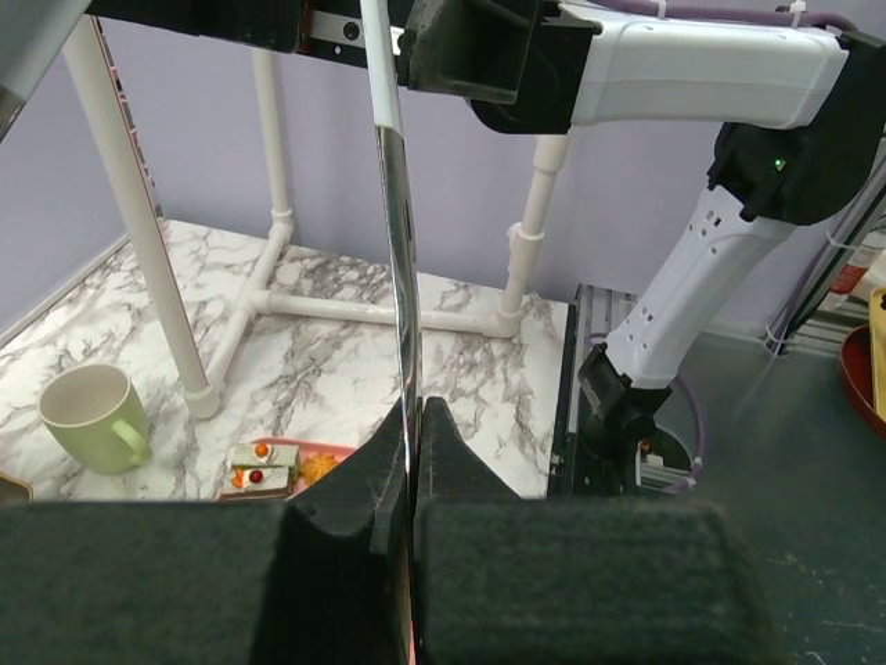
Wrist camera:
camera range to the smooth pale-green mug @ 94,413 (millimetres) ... 556
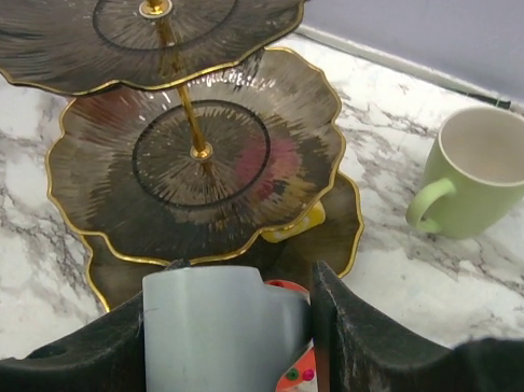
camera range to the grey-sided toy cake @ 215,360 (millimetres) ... 83
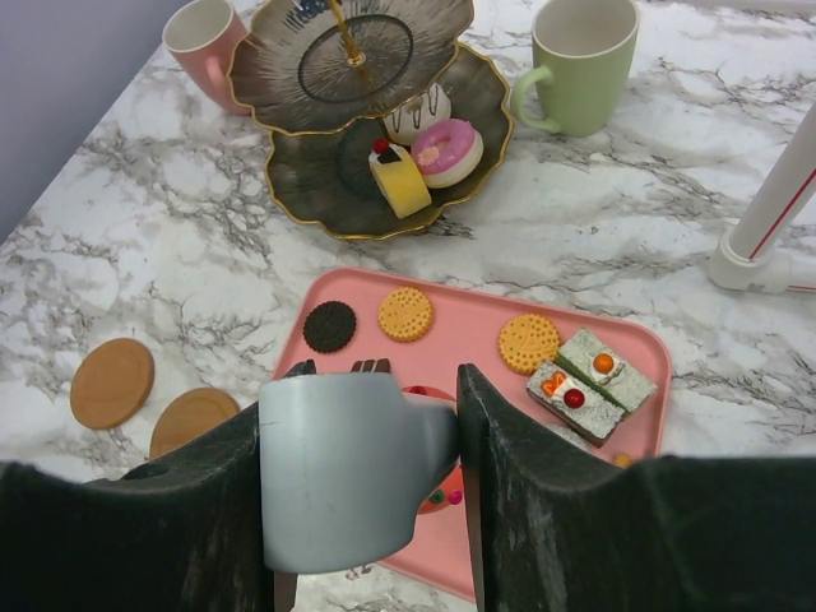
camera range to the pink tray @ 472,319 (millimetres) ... 420
